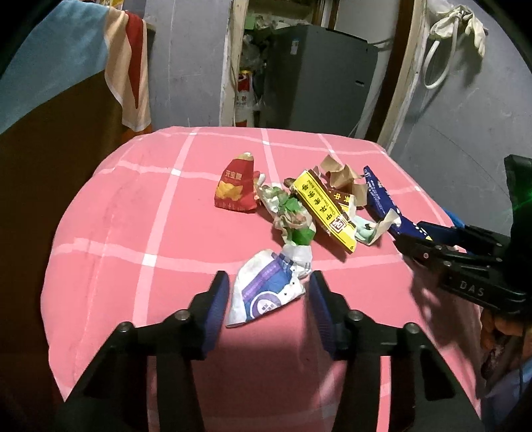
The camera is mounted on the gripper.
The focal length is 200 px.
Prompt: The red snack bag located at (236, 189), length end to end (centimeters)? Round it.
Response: Somewhere around 5 cm.

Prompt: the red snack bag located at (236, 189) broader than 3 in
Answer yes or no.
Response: No

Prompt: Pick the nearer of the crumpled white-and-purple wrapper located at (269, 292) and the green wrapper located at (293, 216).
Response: I'd say the crumpled white-and-purple wrapper.

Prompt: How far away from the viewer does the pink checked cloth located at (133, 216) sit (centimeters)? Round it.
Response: 14 cm.

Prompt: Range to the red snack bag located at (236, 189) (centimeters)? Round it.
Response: About 16 cm.

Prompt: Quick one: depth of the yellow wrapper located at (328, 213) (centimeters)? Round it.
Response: 15 cm, roughly.

